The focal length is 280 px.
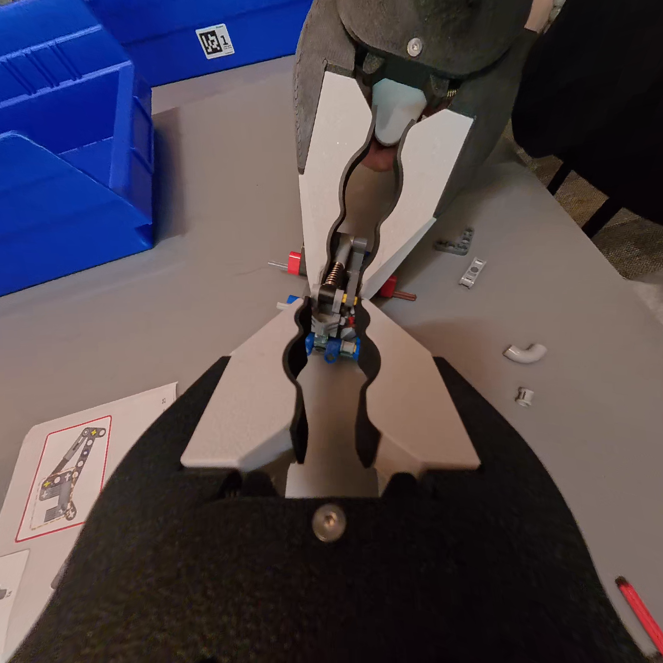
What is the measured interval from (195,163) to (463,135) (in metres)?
0.263

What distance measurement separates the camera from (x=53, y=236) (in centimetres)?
20.2

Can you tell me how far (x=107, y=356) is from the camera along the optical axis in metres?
0.203

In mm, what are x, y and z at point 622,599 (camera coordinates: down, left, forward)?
(114, -123, 118)

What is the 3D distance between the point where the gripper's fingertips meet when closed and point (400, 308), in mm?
57

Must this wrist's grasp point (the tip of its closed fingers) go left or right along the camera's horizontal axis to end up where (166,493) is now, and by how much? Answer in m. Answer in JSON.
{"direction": "left", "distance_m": 0.034}

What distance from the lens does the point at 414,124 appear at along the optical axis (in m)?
0.122

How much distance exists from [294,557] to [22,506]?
21.7cm

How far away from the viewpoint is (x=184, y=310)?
0.210 metres

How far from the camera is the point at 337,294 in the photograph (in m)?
0.139

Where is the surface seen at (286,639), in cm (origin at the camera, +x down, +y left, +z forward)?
(4.2, 0.6, 3.8)

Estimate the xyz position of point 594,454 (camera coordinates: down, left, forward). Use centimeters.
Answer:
(6.2, -13.2, 14.0)

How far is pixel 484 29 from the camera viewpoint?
10.6 centimetres

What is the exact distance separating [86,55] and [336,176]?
0.324 meters

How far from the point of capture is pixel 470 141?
0.399ft

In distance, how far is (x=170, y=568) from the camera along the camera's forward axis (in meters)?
0.044

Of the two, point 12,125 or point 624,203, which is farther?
point 12,125

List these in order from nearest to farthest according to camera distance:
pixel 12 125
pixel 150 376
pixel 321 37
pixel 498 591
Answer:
pixel 498 591 < pixel 321 37 < pixel 150 376 < pixel 12 125

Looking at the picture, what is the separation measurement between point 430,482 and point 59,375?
260 millimetres

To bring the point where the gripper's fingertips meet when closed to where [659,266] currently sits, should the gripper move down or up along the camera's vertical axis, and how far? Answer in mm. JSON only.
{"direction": "up", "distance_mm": 202}

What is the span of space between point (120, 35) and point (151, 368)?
1.508ft

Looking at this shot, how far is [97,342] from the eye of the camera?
209 mm

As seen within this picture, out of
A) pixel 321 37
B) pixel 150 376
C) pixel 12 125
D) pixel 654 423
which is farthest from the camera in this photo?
pixel 12 125

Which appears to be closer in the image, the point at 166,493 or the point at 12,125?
the point at 166,493

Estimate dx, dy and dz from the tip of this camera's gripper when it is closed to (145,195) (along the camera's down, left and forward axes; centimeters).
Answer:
(-9.2, 14.6, 6.5)
